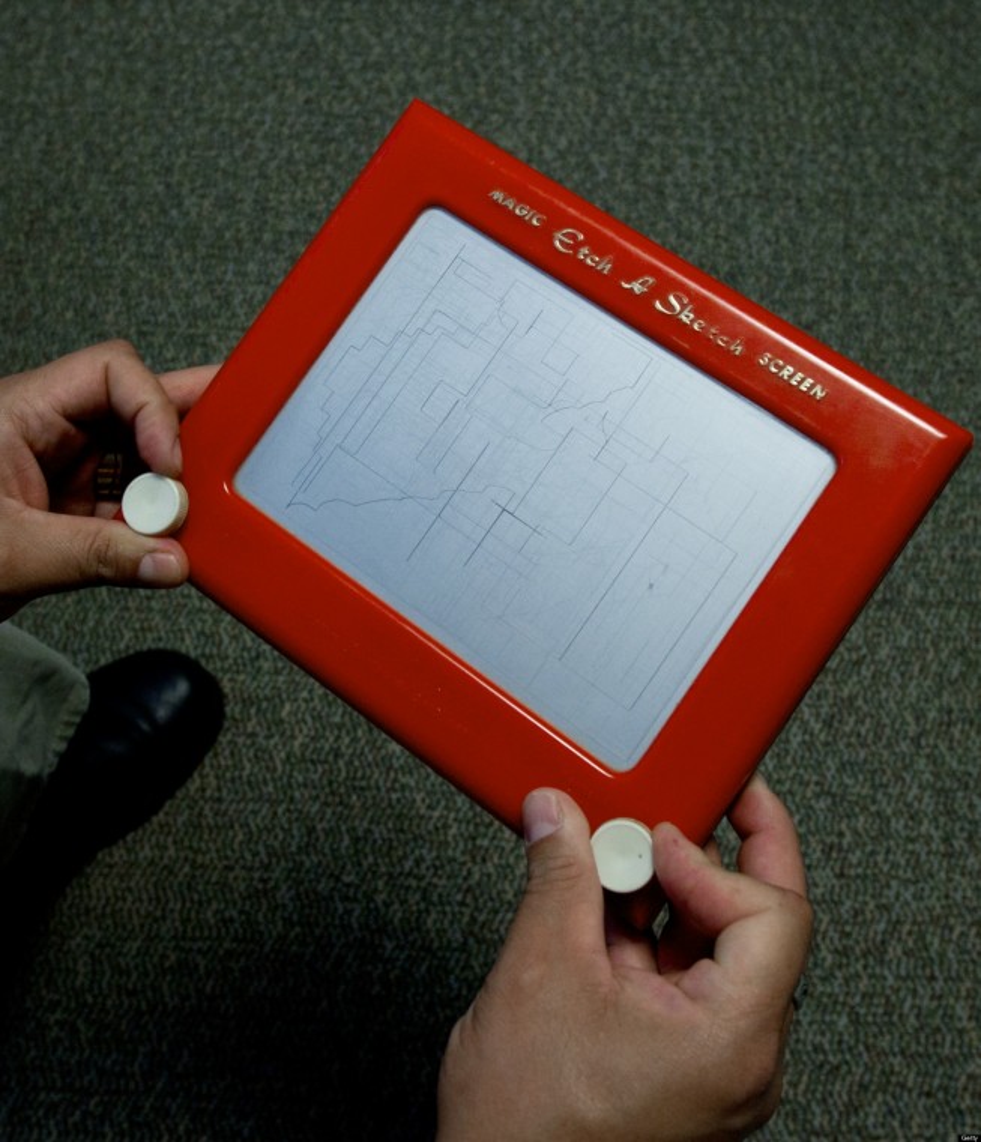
depth reading for the red plastic frame: 0.537 m
the gray drawing screen camera range: 0.537 m
3D distance between the etch a sketch toy at x=547, y=487 and the white knob at x=624, y=855: 0.138 m
